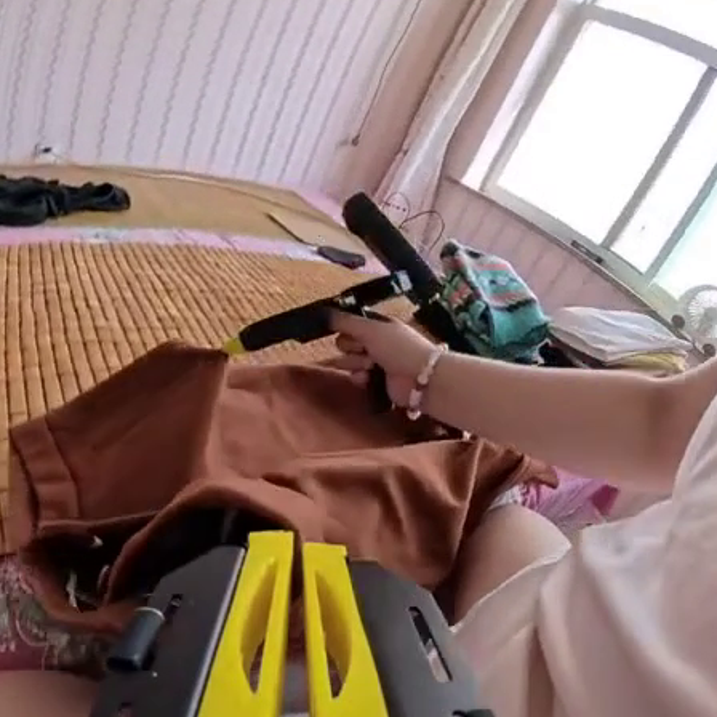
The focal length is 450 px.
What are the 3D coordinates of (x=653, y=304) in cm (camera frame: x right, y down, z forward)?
(122.8, -32.0, 175.4)

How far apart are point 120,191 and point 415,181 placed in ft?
5.213

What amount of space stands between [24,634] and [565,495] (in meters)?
1.058

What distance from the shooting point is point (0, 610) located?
0.835 ft

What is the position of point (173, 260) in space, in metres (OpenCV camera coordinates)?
(-0.406, -0.246, 1.002)

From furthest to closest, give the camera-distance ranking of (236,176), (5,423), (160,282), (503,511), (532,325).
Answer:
1. (236,176)
2. (532,325)
3. (160,282)
4. (503,511)
5. (5,423)

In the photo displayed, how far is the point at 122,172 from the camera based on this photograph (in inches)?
64.53

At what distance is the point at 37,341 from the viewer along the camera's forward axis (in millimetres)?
572

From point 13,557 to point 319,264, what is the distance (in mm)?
1153

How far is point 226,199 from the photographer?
1689mm

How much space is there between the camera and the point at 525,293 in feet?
3.979

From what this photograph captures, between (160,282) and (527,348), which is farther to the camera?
(527,348)

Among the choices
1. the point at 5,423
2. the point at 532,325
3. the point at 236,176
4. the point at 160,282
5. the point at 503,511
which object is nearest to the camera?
the point at 5,423

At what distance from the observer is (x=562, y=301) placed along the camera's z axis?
78.90 inches

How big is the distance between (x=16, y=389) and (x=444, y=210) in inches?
93.44

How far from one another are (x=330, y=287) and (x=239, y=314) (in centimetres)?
38.1

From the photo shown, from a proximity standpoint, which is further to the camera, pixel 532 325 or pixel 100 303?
pixel 532 325

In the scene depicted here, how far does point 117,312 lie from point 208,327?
0.160 m

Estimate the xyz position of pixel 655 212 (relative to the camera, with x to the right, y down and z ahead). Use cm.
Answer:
(130.9, -76.5, 184.3)

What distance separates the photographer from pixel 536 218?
2.262 metres

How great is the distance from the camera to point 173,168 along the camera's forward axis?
1.977 metres

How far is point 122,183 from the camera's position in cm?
150.0

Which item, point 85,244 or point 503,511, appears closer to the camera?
point 503,511
